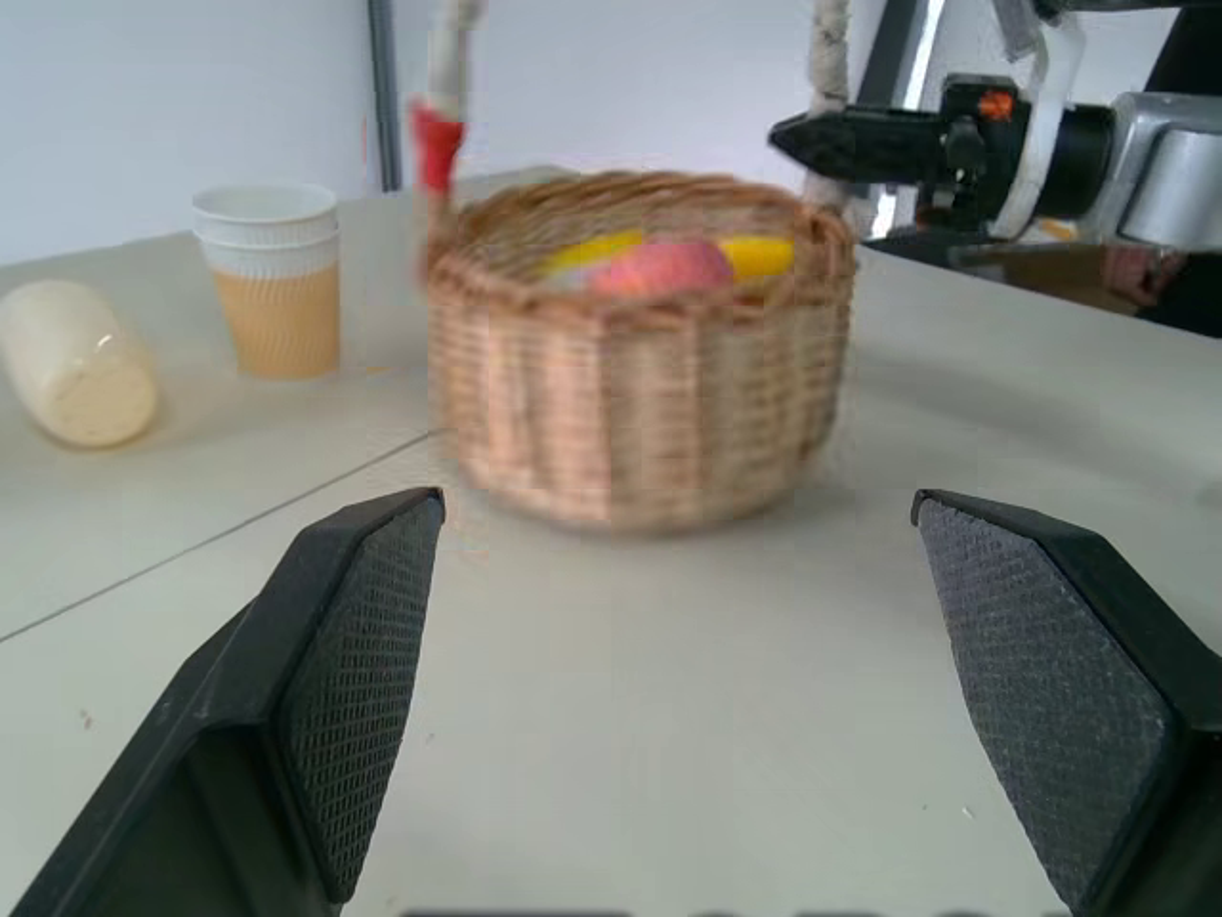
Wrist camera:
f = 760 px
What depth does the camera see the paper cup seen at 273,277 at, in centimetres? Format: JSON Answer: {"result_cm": 38.5}
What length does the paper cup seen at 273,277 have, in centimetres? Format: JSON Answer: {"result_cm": 10.6}
